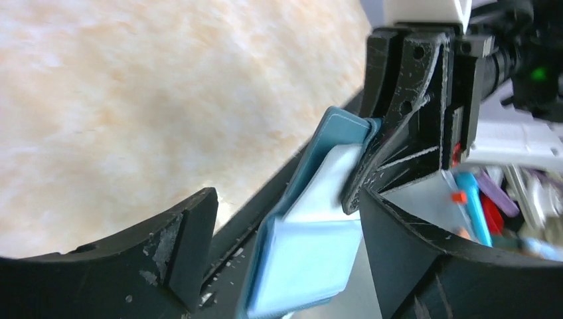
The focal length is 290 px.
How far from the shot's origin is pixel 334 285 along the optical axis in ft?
0.766

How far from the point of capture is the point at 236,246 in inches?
14.60

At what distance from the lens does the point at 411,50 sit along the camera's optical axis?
173mm

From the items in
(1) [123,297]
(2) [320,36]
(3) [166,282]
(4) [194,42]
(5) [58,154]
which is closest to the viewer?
(1) [123,297]

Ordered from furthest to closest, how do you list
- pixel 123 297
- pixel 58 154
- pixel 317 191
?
pixel 58 154 → pixel 317 191 → pixel 123 297

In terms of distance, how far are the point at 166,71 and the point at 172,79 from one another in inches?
0.43

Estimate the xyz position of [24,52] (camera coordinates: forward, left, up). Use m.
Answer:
(0.260, 0.240, 0.098)

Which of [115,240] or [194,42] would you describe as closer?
[115,240]

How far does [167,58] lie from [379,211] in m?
0.322

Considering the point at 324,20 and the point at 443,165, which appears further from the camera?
the point at 324,20

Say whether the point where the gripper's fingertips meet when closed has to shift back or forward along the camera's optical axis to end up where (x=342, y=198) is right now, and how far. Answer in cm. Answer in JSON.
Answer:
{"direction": "forward", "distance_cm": 5.5}

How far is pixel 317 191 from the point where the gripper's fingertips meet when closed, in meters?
0.041

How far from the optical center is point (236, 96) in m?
0.394

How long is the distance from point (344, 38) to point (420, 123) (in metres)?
0.420

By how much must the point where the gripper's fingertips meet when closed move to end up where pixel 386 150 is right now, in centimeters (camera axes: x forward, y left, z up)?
(4.3, -6.7, 2.5)

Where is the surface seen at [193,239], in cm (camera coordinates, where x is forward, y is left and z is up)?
(11.3, 3.7, -3.1)

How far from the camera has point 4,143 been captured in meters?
0.245

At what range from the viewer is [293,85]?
0.464m

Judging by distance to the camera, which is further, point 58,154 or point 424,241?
point 58,154

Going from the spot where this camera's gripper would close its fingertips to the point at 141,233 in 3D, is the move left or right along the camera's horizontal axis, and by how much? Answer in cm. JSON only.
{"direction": "left", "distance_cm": 4.4}

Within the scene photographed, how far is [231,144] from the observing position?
381mm

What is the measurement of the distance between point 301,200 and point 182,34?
0.948 ft

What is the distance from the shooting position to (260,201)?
1.323ft

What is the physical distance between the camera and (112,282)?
6.2 cm

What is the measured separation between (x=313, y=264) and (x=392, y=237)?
0.120m

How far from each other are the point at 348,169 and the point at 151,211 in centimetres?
22.8

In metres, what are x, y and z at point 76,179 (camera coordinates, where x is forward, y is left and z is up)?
(0.273, 0.202, -0.019)
